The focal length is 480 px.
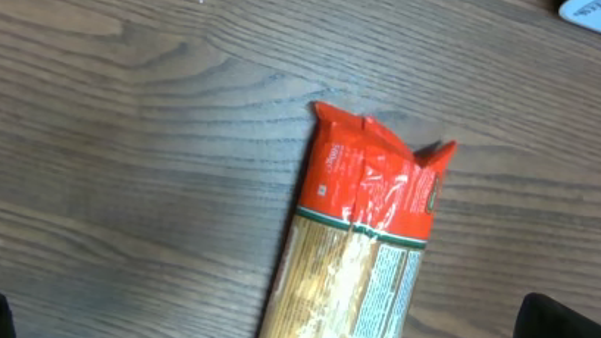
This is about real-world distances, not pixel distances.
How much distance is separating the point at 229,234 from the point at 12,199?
132mm

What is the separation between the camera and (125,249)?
28.4 cm

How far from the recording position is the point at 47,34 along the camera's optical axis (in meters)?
0.268

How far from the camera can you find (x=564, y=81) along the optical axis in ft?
1.137

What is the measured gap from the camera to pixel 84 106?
275mm

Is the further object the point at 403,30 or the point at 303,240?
the point at 403,30

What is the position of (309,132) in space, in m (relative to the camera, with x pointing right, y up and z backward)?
(0.005, 0.023, -0.307)

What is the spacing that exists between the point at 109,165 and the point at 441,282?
9.05 inches

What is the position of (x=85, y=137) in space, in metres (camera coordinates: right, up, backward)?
(-0.129, 0.019, -0.276)

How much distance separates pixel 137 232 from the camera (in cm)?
28.5

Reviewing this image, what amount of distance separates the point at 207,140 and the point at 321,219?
84mm

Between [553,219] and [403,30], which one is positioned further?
[553,219]

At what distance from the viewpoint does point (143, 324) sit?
0.948 ft

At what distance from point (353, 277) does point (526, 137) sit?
16.3 centimetres

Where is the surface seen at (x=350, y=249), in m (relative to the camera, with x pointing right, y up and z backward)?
(0.028, -0.046, -0.278)

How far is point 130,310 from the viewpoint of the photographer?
0.287 metres

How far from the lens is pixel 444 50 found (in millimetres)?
325

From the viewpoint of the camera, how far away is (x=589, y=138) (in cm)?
35.3

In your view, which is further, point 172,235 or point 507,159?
point 507,159

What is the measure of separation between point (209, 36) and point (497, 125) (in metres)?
0.202

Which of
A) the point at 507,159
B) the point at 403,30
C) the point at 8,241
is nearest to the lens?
the point at 8,241

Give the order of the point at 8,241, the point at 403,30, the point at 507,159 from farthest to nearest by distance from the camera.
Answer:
the point at 507,159 → the point at 403,30 → the point at 8,241

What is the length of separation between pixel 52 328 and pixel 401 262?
0.212m
